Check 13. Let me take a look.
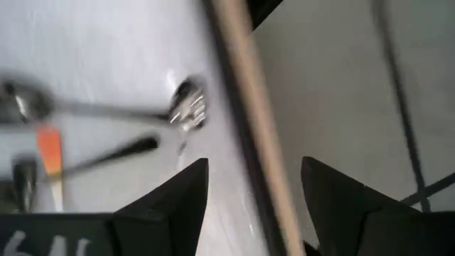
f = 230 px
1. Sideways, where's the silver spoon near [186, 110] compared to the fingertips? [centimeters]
left by 5.5
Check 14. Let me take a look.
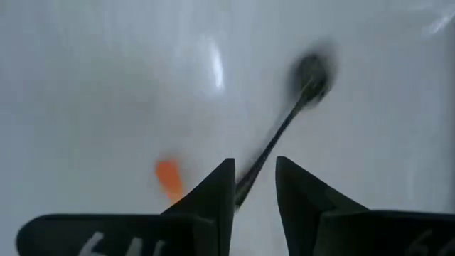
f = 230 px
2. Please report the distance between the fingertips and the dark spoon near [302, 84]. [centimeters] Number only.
14.2
